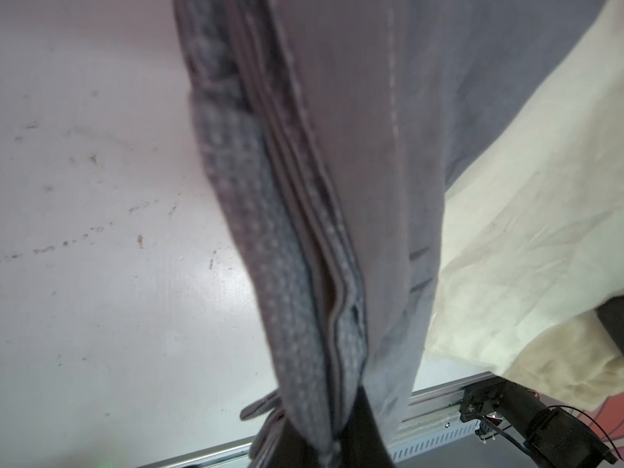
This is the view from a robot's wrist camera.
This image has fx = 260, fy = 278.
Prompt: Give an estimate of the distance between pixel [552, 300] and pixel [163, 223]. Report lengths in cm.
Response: 28.1

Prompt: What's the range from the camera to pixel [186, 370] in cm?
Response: 27.1

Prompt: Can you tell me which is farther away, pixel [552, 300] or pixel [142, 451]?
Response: pixel [142, 451]

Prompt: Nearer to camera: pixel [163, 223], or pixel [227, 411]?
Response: pixel [163, 223]

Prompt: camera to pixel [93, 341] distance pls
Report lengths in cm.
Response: 23.7

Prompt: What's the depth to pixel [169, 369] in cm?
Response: 26.6

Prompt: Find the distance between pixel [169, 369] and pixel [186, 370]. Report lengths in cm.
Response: 1.5

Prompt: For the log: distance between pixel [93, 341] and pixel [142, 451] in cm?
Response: 13.4

